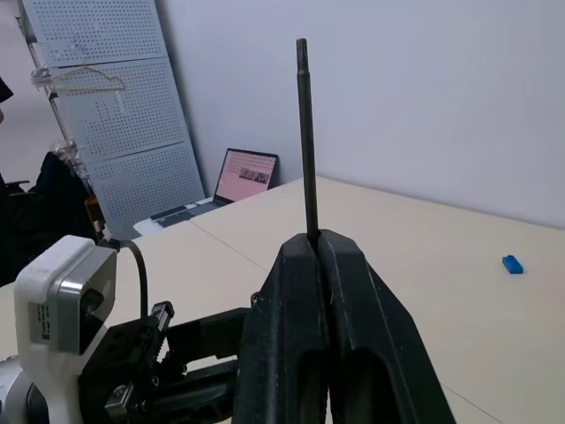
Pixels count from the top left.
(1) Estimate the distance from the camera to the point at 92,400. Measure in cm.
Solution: The z-distance from the camera to the point at 92,400 is 15.6cm.
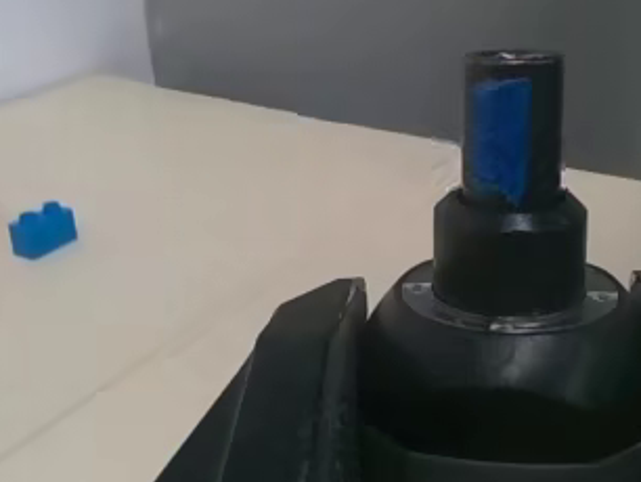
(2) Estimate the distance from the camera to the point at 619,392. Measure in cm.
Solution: The z-distance from the camera to the point at 619,392 is 7.8cm.
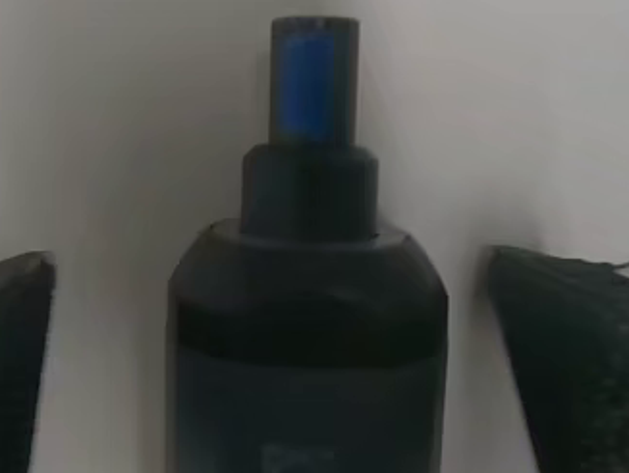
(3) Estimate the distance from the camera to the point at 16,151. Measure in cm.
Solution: The z-distance from the camera to the point at 16,151 is 10.5cm.
